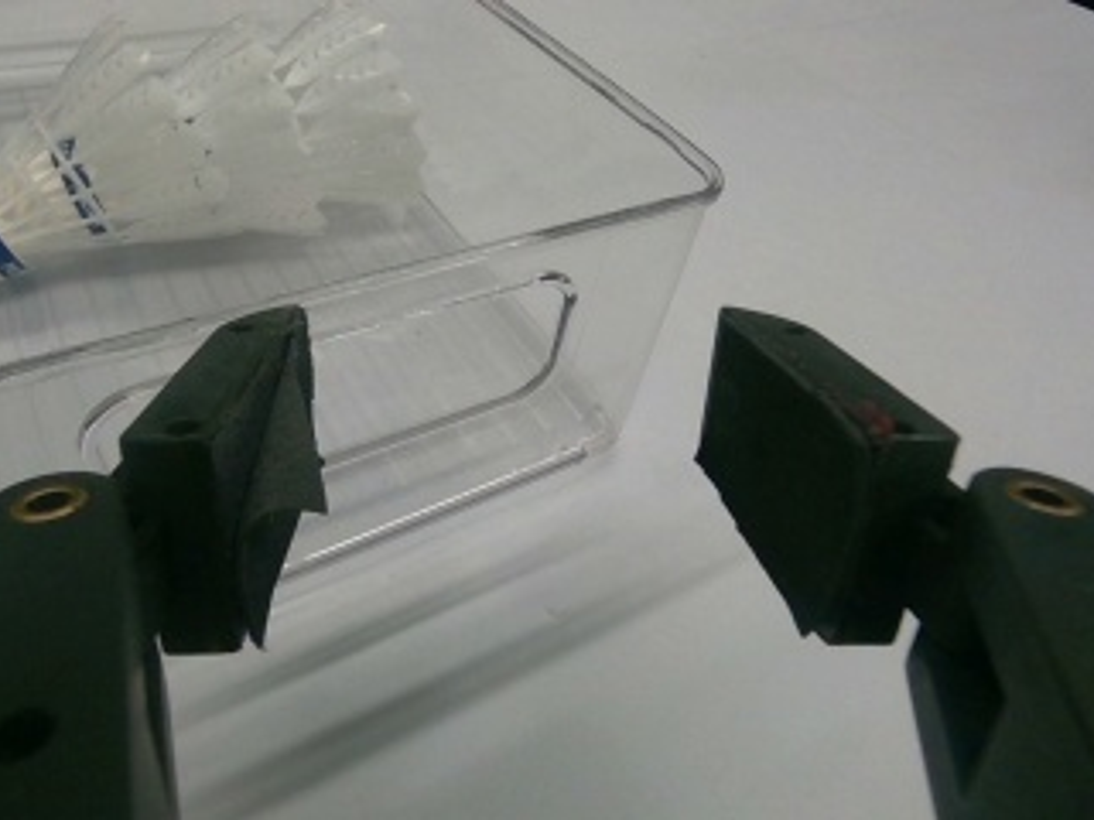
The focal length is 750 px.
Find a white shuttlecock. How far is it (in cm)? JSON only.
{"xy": [206, 148], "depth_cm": 20.5}
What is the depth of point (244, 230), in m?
0.23
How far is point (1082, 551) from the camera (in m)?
0.07
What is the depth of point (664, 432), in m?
0.21
